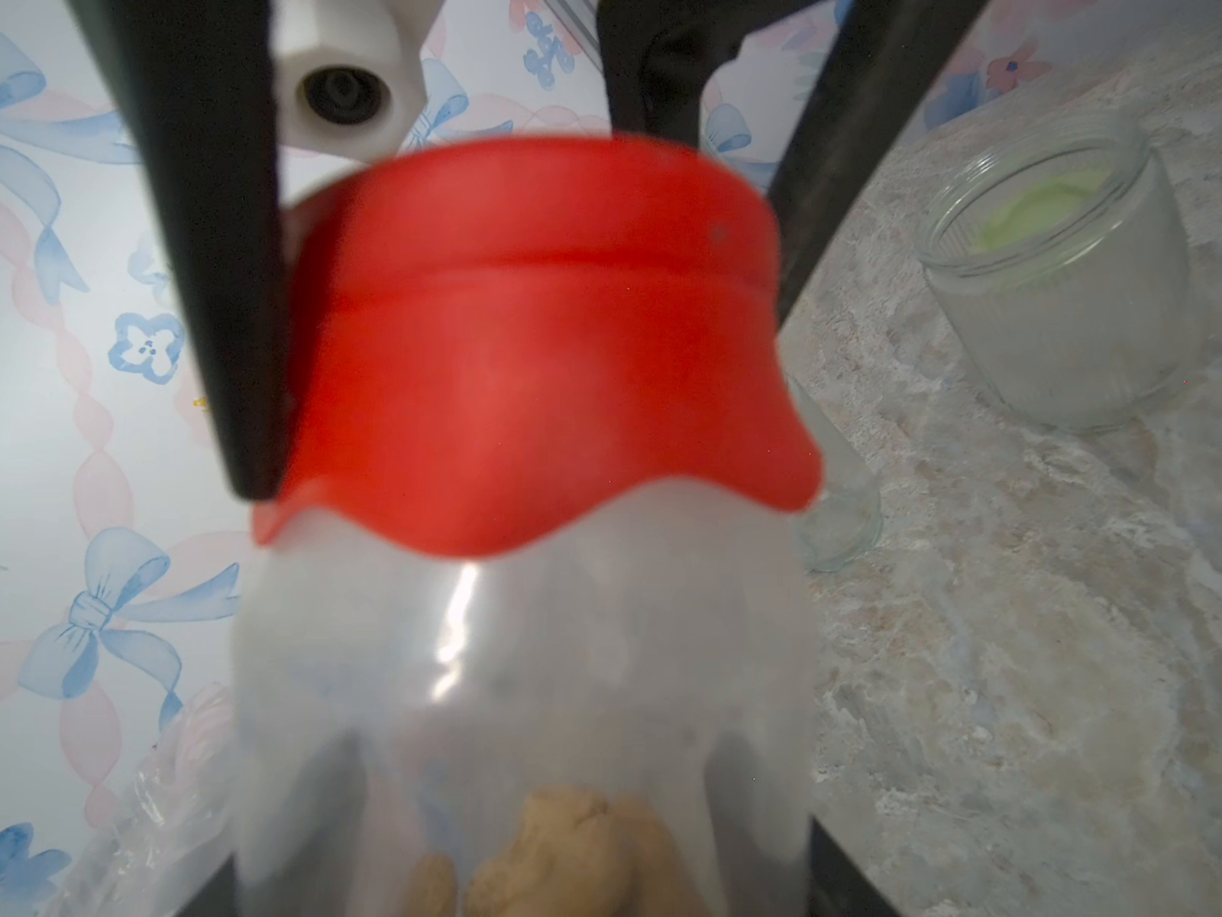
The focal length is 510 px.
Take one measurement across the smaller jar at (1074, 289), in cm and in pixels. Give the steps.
Physical size ≈ 14.6 cm
Edge pixels: (1009, 143), (1131, 415)
Apparent size = √((1131 - 1009)² + (415 - 143)²) = 298 px
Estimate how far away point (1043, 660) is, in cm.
23.9
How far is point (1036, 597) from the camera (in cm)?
25.3
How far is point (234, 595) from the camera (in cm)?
50.3
